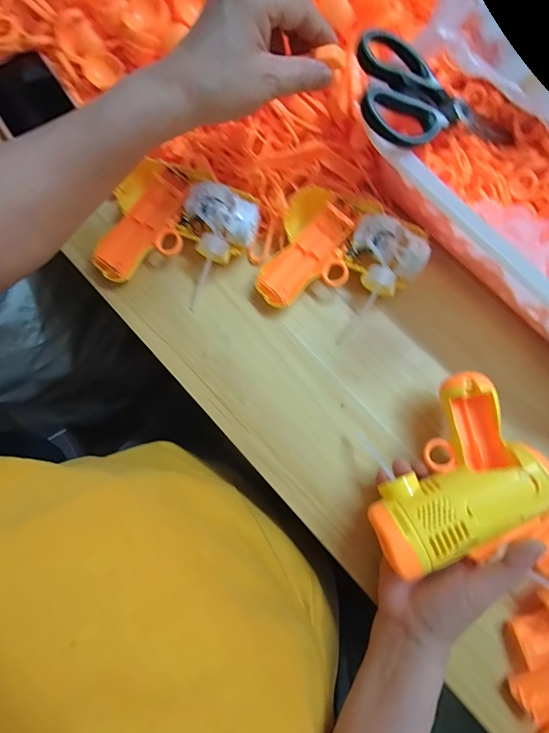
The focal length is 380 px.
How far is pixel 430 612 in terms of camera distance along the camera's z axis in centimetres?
28.5

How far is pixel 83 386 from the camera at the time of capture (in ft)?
2.322

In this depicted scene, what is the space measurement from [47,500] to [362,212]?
337 millimetres

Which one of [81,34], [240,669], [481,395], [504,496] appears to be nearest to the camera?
[240,669]

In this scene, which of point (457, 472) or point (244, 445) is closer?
point (457, 472)

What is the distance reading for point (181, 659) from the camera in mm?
183

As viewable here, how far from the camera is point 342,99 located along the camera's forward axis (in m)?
0.354

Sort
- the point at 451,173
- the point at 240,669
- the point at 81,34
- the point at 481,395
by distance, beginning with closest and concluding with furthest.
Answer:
1. the point at 240,669
2. the point at 481,395
3. the point at 451,173
4. the point at 81,34

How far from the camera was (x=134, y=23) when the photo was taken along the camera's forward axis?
0.370 meters

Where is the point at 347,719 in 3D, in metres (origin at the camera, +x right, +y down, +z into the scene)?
(0.056, 0.270, 0.292)

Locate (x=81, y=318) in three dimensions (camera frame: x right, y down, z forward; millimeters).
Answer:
(-296, -74, 581)

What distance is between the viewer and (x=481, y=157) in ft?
1.180

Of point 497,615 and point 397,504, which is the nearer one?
point 397,504

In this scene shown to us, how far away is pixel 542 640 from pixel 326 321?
33.2 centimetres

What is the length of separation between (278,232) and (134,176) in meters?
0.150

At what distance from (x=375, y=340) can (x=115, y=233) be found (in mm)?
272

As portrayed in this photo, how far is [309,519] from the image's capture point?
13.65 inches

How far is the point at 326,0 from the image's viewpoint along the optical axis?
33.2cm

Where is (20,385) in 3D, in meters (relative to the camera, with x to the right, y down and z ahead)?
(-0.406, 0.031, 0.608)

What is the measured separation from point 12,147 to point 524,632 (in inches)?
20.93

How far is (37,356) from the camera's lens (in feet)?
1.777

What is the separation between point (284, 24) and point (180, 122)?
9.3cm
